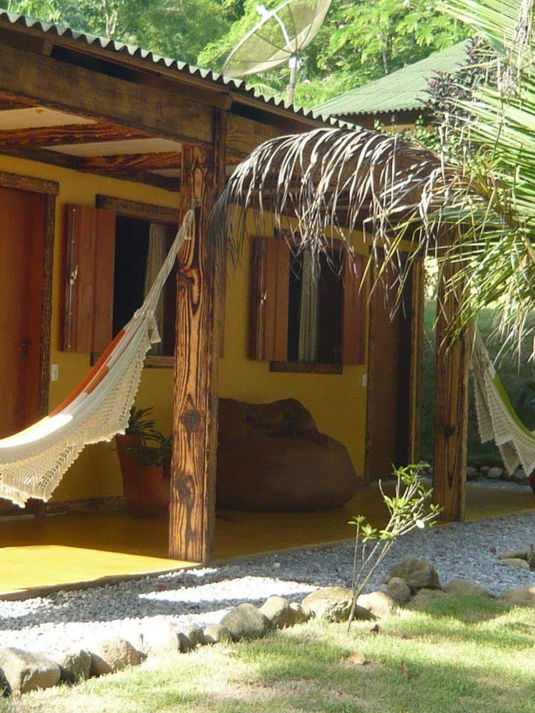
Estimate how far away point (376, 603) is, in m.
4.543
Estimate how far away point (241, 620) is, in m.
3.982
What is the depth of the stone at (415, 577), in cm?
497.7
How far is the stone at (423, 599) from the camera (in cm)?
475.8
